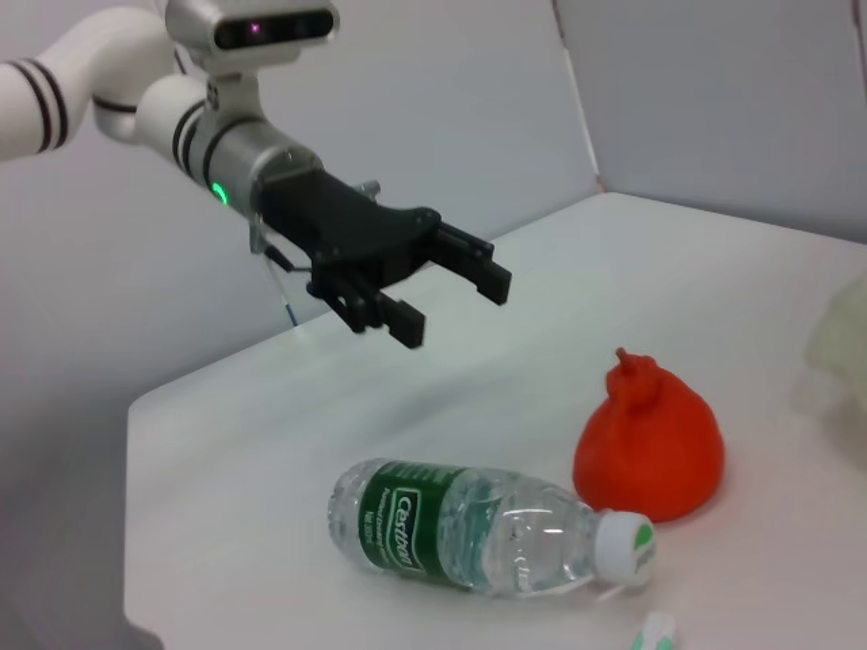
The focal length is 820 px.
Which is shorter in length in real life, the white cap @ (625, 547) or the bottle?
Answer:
the white cap
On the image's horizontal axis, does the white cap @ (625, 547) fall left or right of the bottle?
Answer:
right
